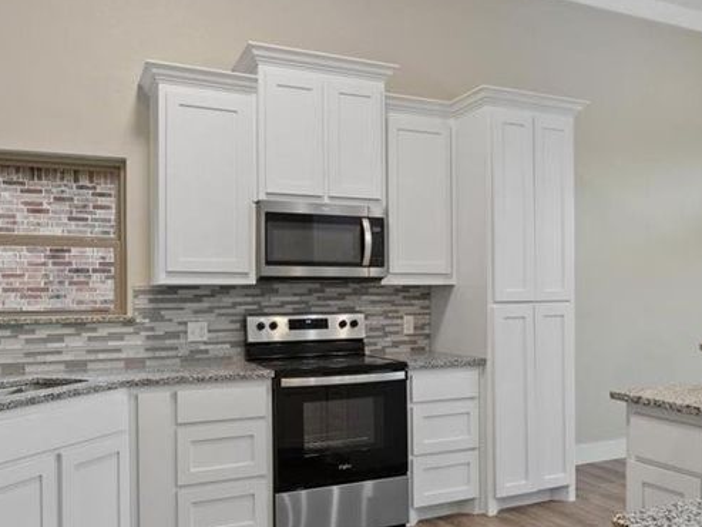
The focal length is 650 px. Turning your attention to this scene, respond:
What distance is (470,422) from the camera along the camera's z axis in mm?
3520

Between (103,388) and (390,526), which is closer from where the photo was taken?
(103,388)

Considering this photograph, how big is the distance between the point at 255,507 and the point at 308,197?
5.10ft

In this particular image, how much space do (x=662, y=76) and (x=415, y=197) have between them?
2671 millimetres

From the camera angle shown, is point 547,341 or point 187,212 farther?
point 547,341

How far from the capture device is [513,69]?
14.8 feet

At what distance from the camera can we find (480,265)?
11.9 ft

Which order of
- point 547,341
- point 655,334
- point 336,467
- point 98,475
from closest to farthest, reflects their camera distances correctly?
1. point 98,475
2. point 336,467
3. point 547,341
4. point 655,334

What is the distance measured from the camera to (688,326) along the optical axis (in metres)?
5.04

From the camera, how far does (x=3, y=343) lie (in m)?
3.05

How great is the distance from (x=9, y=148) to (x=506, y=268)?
260 cm

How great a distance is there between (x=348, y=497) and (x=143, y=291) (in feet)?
4.83

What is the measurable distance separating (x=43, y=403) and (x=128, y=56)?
6.29 feet

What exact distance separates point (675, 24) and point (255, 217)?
3924mm

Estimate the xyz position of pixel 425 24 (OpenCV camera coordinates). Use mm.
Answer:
(479, -1522, 4233)

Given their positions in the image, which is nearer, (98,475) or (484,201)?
(98,475)

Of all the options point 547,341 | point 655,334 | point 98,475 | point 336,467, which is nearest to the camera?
point 98,475

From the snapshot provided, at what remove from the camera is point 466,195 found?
149 inches

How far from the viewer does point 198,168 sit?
10.4ft

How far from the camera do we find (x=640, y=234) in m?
4.87

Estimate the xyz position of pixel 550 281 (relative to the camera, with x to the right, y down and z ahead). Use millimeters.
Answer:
(1160, 108, 3744)

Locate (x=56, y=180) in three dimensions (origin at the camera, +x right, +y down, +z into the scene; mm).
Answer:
(-1477, -412, 3308)

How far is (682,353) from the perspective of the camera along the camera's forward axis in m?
4.98
